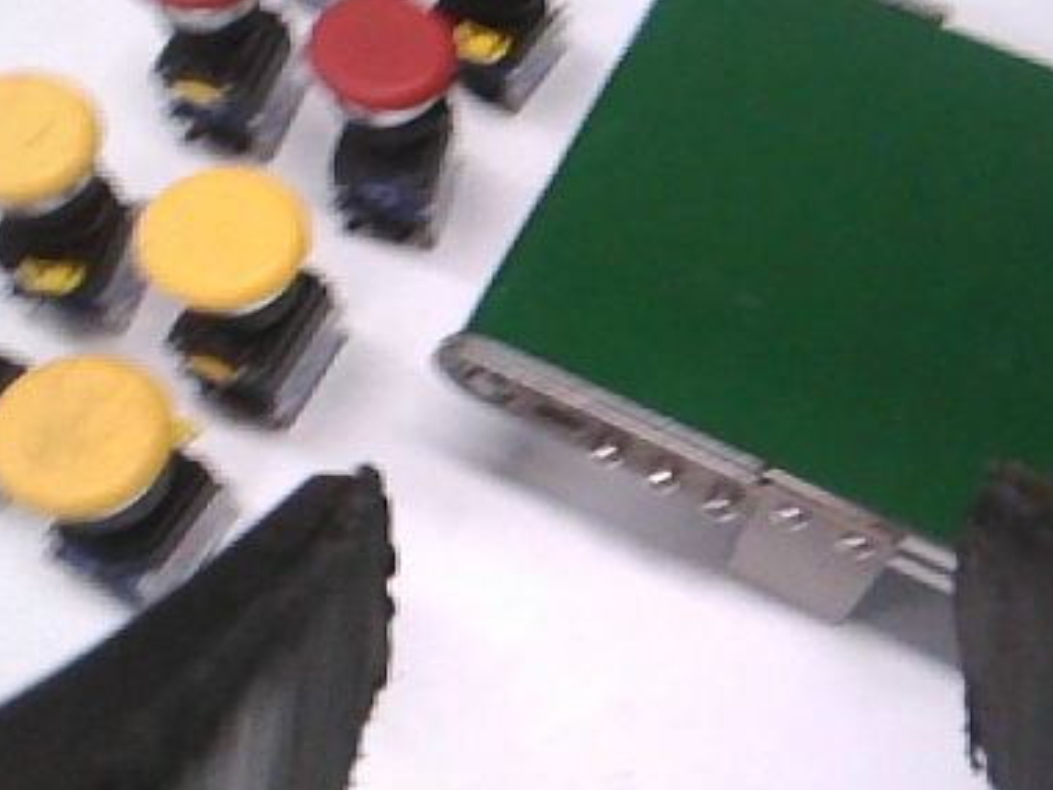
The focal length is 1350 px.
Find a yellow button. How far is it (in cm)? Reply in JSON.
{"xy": [20, 136], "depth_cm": 32.4}
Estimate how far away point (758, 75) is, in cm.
36.5
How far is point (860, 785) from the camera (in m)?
0.34
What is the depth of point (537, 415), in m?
0.32
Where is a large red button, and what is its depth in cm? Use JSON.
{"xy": [382, 48], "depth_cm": 34.8}
